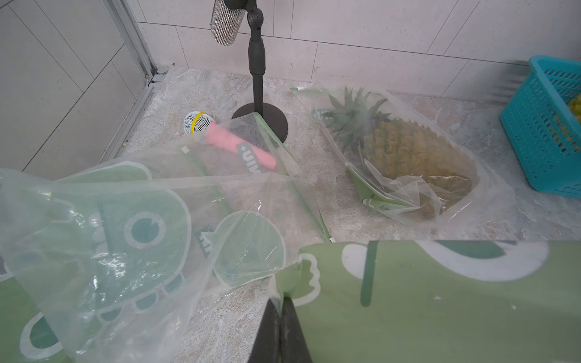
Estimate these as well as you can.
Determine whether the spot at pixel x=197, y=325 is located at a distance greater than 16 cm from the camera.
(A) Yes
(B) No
A

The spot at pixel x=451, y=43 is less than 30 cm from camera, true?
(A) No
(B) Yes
A

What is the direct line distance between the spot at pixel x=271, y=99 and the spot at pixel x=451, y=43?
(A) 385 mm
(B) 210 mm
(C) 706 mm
A

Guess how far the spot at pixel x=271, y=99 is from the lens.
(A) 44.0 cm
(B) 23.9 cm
A

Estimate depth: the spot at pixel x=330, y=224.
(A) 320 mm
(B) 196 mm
A

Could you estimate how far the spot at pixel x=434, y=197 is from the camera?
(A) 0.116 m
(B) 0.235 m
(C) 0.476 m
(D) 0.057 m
B

